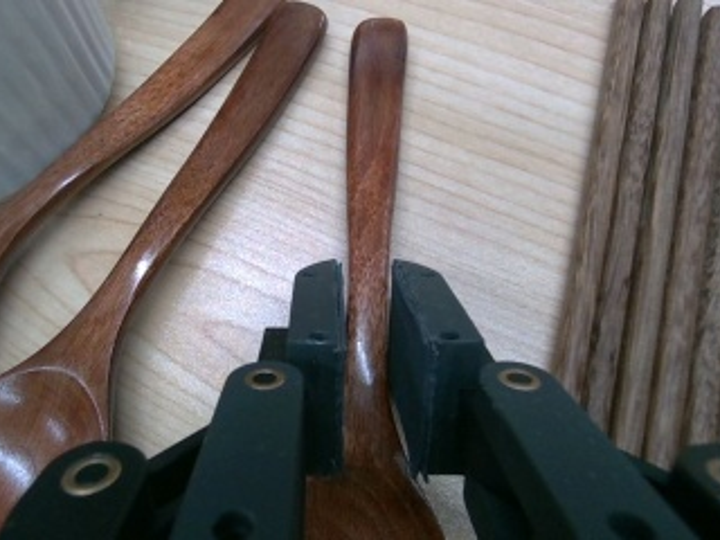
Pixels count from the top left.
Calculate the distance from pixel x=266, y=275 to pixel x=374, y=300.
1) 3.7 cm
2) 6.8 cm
1) 3.7 cm
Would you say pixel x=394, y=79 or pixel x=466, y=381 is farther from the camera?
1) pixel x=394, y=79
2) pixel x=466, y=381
1) pixel x=394, y=79
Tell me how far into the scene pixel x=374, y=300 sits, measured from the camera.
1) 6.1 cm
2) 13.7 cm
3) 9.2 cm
3) 9.2 cm
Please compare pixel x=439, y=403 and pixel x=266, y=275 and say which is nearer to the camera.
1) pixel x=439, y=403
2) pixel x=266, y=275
1) pixel x=439, y=403
